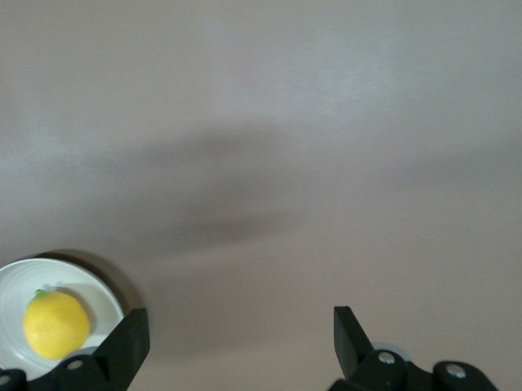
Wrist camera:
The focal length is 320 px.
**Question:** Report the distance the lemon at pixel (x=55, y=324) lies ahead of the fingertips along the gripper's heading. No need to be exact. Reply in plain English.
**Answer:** I'd say 200 mm.

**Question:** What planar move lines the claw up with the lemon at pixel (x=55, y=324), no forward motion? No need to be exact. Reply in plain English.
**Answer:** Go 235 mm to the left and 117 mm down.

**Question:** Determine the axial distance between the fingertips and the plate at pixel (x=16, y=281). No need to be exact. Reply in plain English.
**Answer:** Close to 244 mm.

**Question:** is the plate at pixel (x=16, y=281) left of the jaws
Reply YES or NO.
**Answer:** YES

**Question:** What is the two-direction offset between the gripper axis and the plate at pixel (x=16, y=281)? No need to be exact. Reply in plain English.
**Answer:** The in-plane displacement from the gripper axis to the plate at pixel (x=16, y=281) amounts to 312 mm to the left and 81 mm down.

